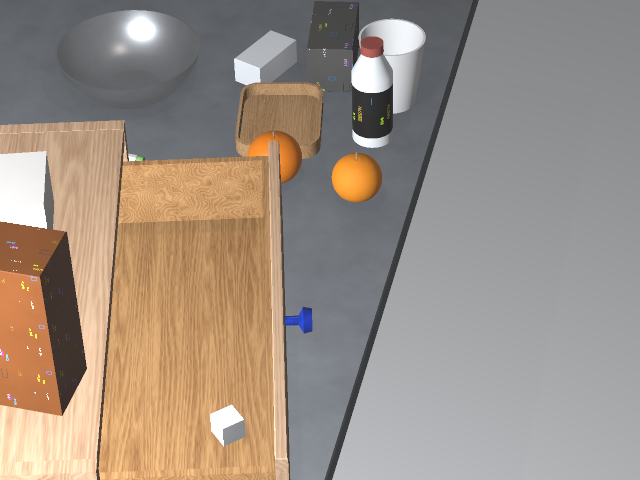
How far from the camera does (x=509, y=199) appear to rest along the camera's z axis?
3.372 metres

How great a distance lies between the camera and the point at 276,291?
6.044 ft

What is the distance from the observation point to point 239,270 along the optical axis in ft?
6.638

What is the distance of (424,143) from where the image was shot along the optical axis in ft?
7.963

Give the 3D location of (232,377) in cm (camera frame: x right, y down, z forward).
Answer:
(-9.0, 14.2, 189.4)

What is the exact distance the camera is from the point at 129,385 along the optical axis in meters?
1.889

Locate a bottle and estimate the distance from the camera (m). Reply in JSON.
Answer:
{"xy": [372, 95], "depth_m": 2.368}

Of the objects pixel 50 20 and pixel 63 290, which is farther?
pixel 50 20

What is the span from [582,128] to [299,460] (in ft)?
5.542

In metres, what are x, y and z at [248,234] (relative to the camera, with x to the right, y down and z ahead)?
(-0.081, -0.006, 2.070)

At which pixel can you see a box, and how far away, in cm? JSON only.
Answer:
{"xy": [265, 59], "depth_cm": 251.9}

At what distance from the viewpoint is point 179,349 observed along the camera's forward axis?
192.8 cm

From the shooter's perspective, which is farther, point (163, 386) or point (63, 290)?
point (163, 386)

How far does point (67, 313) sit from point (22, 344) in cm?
5.0

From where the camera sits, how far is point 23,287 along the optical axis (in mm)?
1593

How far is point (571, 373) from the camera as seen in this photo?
3.019 metres

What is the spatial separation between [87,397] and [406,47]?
939 millimetres

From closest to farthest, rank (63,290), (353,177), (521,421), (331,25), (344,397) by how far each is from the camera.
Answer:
(63,290) → (344,397) → (353,177) → (331,25) → (521,421)

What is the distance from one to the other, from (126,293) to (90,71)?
63.4cm
